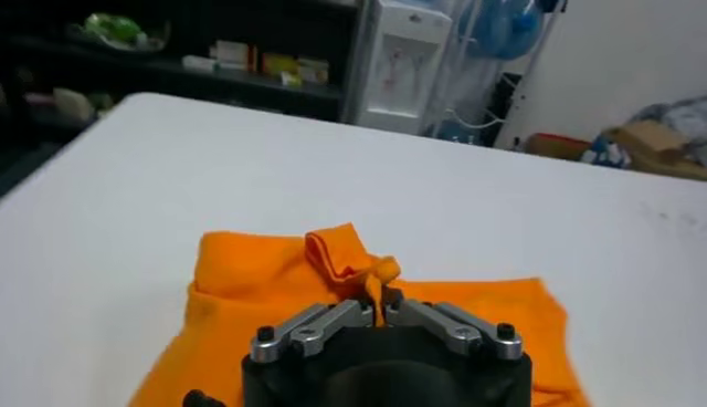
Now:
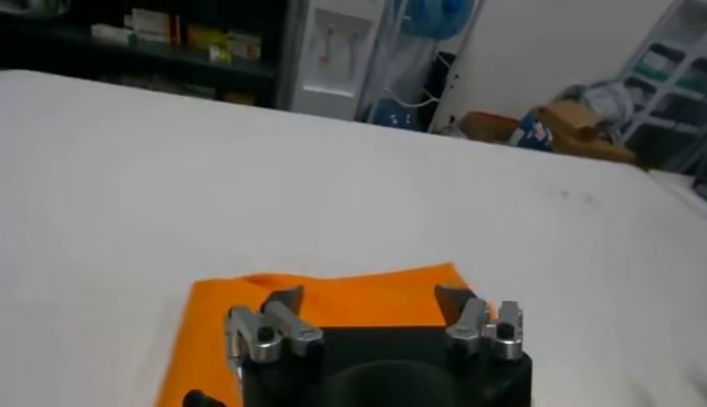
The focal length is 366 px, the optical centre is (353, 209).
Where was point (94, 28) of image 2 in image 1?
[185, 59]
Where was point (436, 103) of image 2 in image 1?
[501, 124]
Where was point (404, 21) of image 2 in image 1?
[470, 43]
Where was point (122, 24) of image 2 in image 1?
[208, 55]
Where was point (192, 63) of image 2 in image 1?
[266, 87]
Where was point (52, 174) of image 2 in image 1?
[174, 178]
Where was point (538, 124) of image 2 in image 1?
[613, 145]
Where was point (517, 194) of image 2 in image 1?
[604, 212]
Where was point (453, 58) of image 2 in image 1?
[519, 78]
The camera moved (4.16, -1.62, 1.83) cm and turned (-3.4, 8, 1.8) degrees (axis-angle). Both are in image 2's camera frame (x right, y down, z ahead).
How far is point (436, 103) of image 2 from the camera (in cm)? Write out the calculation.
In image 1: (501, 124)
Lens distortion: small
Corrected for the turn = (501, 124) rotated by (3.4, -8, -1.8) degrees = (443, 101)
Parallax in x = 443 − 436 = 7 px, too small to triangulate
Depth by eye ≈ 182.1 cm
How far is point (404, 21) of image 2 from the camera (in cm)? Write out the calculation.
In image 1: (470, 43)
Lens distortion: small
Corrected for the turn = (470, 43) rotated by (3.4, -8, -1.8) degrees = (413, 19)
Parallax in x = 413 − 404 = 9 px, too small to triangulate
Depth by eye ≈ 160.4 cm
